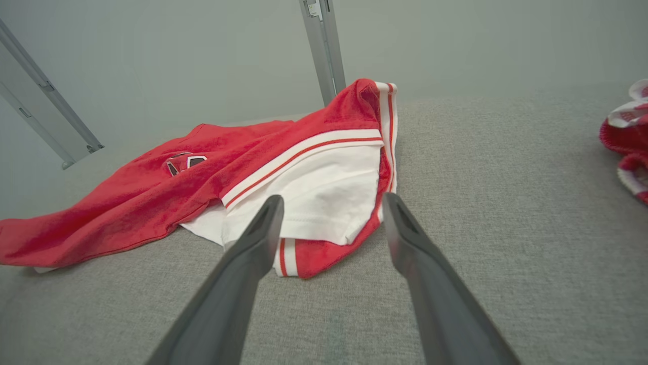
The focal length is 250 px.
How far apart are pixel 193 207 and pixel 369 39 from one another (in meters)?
0.565

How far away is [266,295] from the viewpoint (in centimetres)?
16.9

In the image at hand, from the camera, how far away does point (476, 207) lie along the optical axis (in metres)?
0.185

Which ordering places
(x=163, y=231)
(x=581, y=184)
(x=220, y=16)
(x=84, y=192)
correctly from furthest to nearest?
(x=220, y=16), (x=84, y=192), (x=163, y=231), (x=581, y=184)

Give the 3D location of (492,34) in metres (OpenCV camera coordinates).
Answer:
(0.376, -0.327, 0.541)

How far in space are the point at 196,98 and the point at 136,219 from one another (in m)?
0.663

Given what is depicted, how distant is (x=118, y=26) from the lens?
67.0 centimetres

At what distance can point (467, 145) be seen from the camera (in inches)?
9.56

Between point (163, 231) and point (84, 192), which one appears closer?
point (163, 231)

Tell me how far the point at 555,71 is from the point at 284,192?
2.368ft

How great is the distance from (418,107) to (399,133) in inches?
3.09

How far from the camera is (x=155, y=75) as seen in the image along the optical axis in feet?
2.475

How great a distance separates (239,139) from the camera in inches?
13.06

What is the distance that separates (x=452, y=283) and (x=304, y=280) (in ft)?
0.394

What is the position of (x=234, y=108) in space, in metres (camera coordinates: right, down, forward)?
(-0.277, -0.231, 0.782)

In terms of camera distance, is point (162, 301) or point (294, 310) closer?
point (294, 310)

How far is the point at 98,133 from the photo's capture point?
967 mm

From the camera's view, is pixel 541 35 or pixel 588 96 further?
pixel 541 35

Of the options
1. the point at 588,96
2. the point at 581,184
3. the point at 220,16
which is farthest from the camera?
the point at 220,16

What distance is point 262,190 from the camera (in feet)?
0.730

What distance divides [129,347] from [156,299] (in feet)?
0.109

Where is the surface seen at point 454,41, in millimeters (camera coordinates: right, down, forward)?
(301, -322, 565)

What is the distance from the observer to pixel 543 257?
0.485ft
